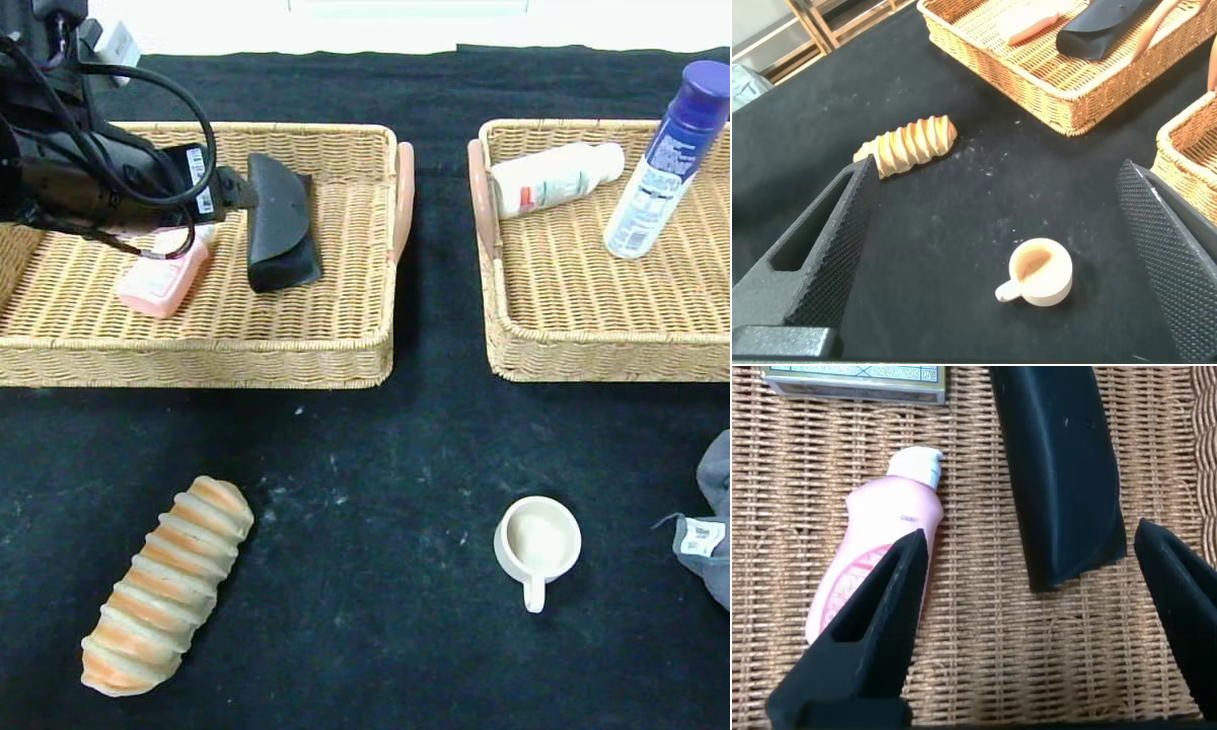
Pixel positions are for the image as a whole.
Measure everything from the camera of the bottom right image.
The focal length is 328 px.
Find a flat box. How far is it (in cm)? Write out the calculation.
Pixel: (853, 381)
Opposite edges: (768, 385), (945, 385)
Size in the image = 945 - 768 = 177 px
Physical size ≈ 9.9 cm
Distance from the camera = focal length * physical size / size in the image = 328 * 9.9 / 177 = 18.3 cm
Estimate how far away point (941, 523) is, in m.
0.205
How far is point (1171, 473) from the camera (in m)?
0.240
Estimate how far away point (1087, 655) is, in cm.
21.8
